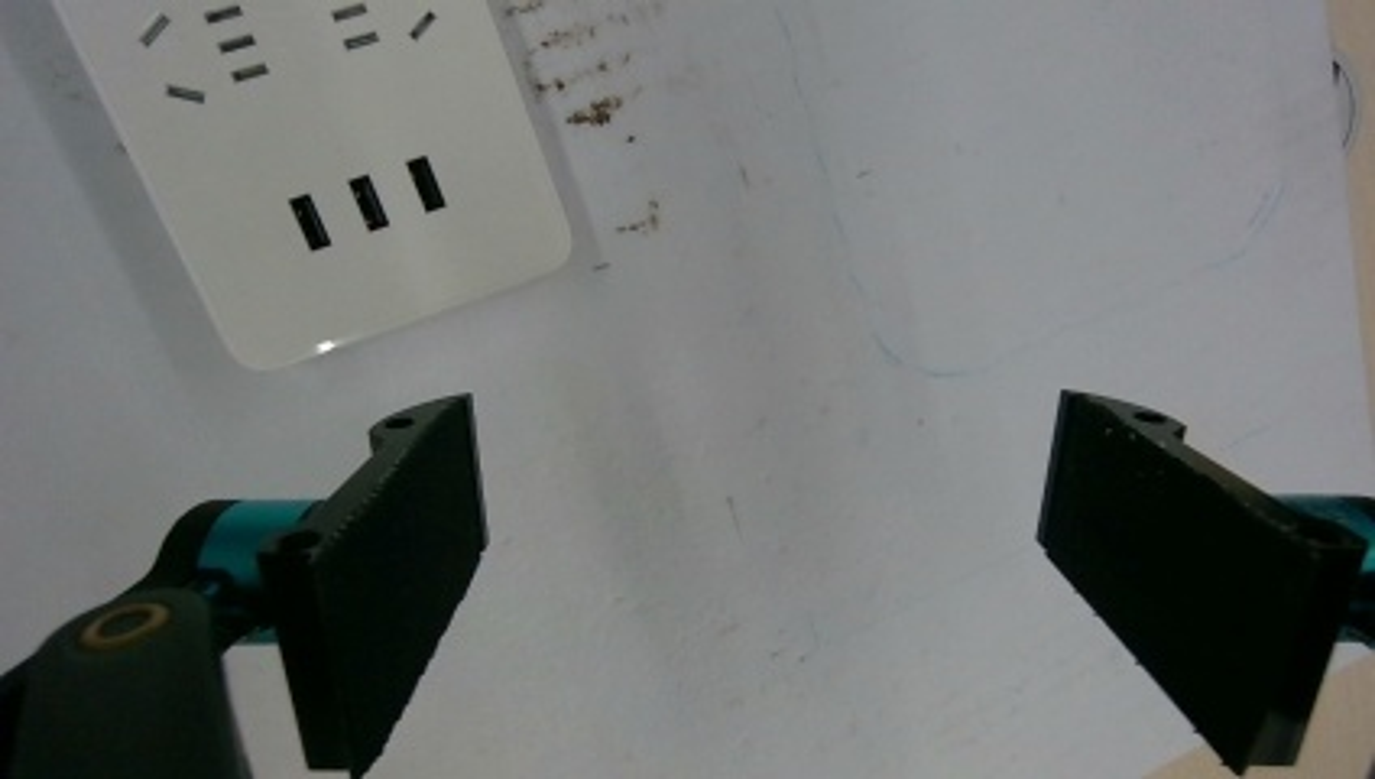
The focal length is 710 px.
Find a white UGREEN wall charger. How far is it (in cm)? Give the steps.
Position in the image: (322, 121)
Edges: (152, 192), (508, 62)
Size in the image = √((508 - 152)² + (192 - 62)²) = 379 px
True size ≈ 8.4 cm
Distance = focal length × true size / size in the image = 710 × 8.4 / 379 = 15.7 cm
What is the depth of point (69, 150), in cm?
17.4
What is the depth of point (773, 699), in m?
0.24
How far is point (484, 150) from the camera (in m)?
0.17
